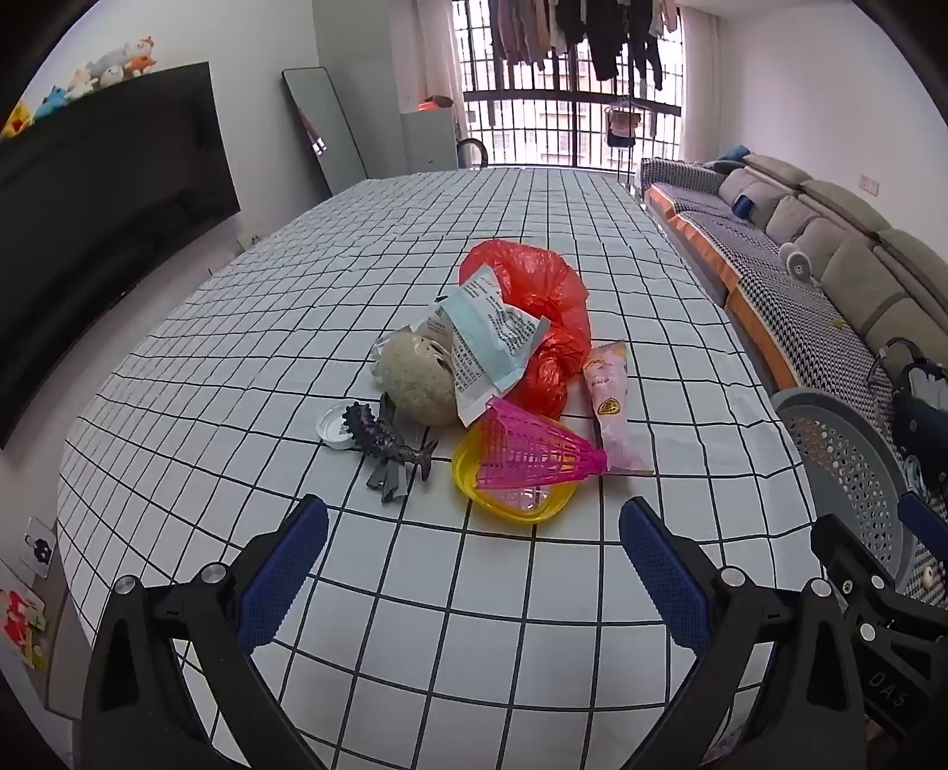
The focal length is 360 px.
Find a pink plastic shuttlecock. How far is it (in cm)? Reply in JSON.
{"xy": [531, 445], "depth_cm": 16.3}
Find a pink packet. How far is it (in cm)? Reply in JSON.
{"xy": [604, 370], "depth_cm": 24.2}
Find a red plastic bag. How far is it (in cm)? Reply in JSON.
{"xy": [538, 282], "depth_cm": 24.8}
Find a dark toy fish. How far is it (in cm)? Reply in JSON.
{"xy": [377, 437], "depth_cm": 21.8}
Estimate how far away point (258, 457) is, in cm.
24.1
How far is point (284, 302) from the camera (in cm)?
41.7
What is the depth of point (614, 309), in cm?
34.3
